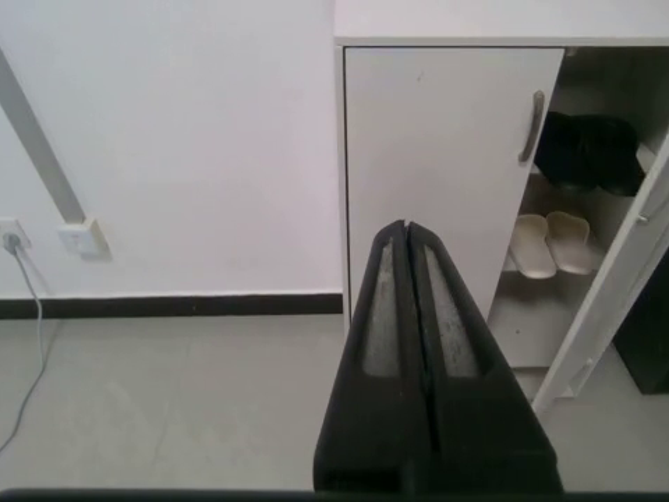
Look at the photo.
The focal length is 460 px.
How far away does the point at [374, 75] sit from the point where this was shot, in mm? 567
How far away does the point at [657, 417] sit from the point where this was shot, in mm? 1073
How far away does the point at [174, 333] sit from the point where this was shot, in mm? 1306
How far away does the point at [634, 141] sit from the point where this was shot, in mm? 750
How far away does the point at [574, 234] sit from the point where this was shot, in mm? 950
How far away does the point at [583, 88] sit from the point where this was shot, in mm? 894
